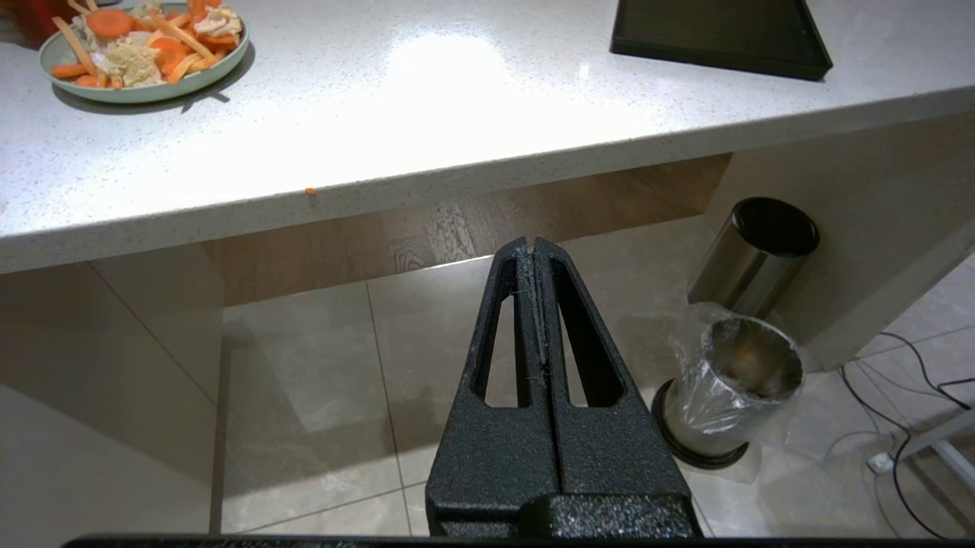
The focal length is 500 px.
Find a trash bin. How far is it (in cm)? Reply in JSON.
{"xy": [763, 246], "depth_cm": 118.3}
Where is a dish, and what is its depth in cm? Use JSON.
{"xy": [140, 92], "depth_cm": 46.6}
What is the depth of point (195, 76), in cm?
48.0
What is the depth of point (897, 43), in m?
0.65
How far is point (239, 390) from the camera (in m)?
1.24
